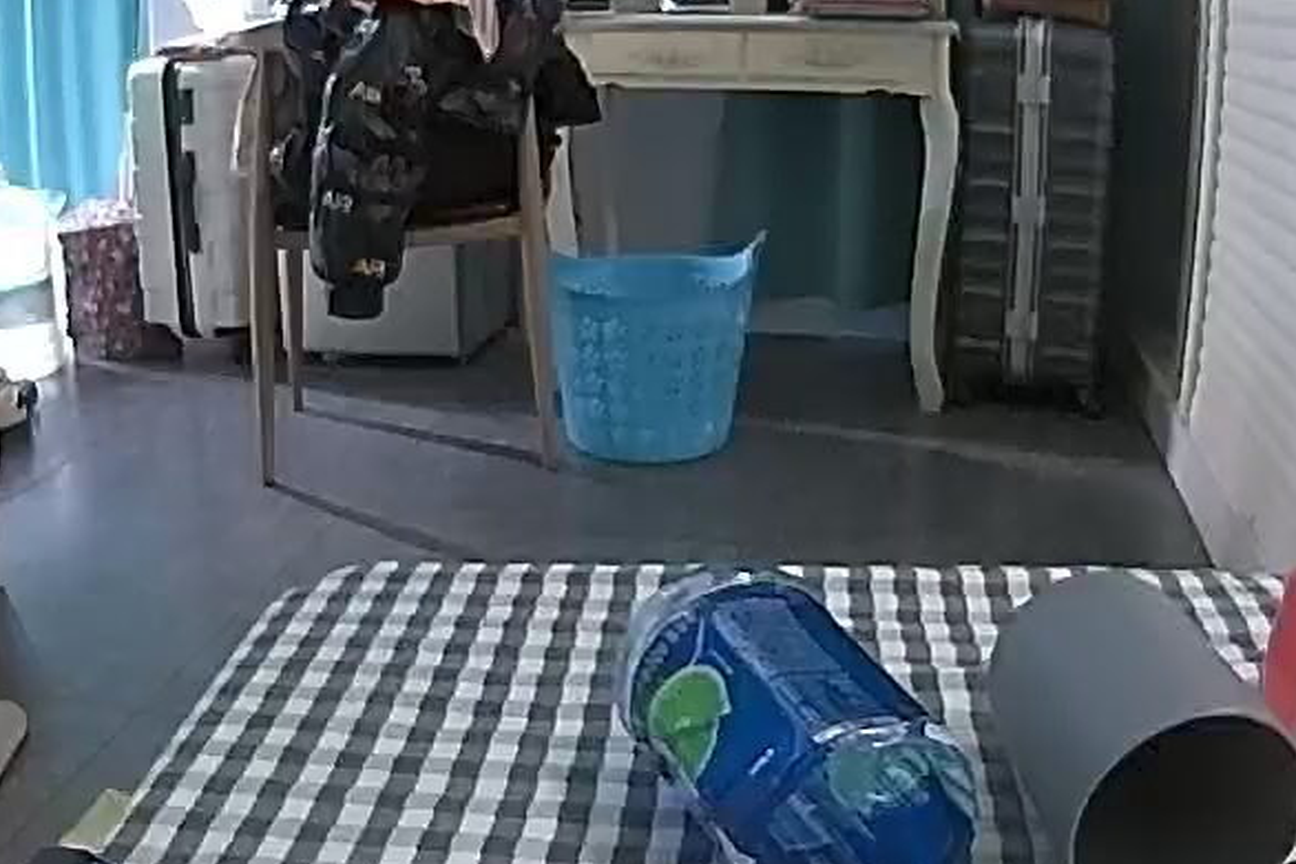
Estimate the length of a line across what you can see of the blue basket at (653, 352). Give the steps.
True size ≈ 30.6 cm
Edge pixels: (555, 361), (747, 352)
Apparent size = sqrt((747 - 555)^2 + (361 - 352)^2) = 192 px
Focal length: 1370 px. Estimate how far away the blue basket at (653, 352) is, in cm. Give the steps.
Depth = focal length * true size / apparent size = 1370 * 30.6 / 192 = 218.3 cm
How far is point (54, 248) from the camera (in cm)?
272.9
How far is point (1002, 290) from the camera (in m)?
2.365
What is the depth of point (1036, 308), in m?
2.354
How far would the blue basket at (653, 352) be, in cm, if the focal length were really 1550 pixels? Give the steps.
Depth = focal length * true size / apparent size = 1550 * 30.6 / 192 = 247.0 cm
